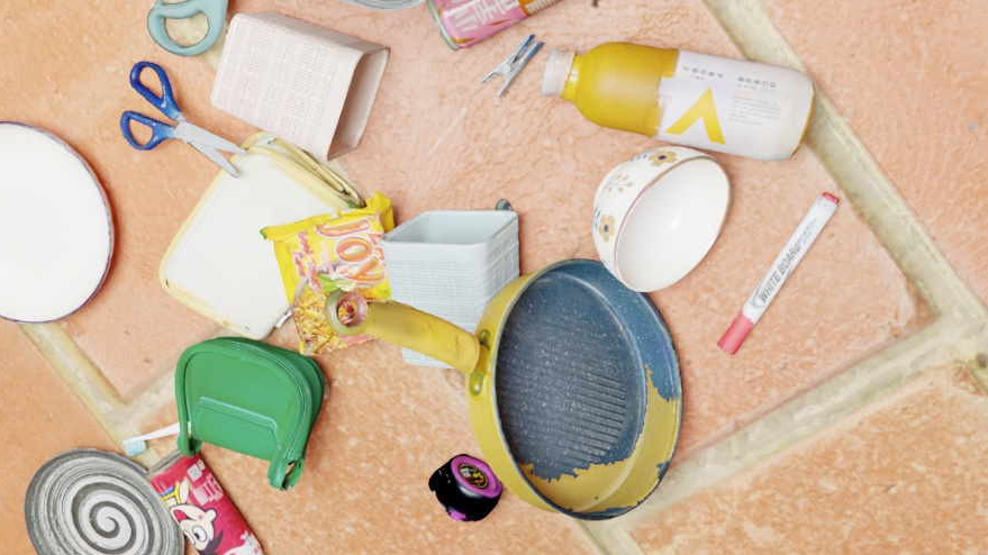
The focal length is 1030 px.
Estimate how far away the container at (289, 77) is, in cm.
82.9
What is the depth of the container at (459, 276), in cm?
83.5
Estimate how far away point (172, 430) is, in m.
0.958
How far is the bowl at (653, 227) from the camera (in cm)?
78.6
